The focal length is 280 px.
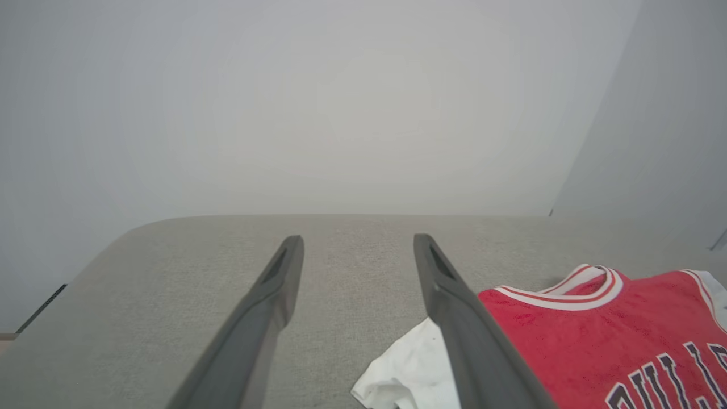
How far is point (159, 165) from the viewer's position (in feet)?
1.936

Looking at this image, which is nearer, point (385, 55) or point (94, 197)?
point (385, 55)

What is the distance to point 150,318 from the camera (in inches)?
11.07

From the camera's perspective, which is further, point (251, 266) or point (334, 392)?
point (251, 266)

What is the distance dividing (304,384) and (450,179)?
590 mm

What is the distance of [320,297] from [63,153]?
2.192ft

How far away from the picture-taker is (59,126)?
1.720ft

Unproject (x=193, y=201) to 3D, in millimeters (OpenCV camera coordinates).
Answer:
(-395, -37, 641)

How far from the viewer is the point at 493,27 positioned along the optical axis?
1.764 ft

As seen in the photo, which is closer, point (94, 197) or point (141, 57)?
point (141, 57)

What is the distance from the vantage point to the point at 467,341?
0.065m

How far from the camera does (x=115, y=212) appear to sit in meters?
0.630

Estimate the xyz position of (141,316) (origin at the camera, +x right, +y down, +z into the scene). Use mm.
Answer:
(-233, 104, 284)

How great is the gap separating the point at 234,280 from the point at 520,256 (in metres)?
0.387

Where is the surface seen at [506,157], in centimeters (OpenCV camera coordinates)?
(35.7, -15.0, 69.0)

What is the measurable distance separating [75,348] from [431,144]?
0.658m

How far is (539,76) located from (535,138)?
14.5 centimetres

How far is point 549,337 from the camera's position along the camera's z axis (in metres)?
0.256

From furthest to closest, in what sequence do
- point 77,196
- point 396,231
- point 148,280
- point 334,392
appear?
1. point 77,196
2. point 396,231
3. point 148,280
4. point 334,392

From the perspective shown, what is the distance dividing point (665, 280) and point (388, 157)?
0.498 m

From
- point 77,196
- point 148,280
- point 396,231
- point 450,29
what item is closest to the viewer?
point 148,280

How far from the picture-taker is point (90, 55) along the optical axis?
0.475m

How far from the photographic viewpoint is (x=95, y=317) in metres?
0.281
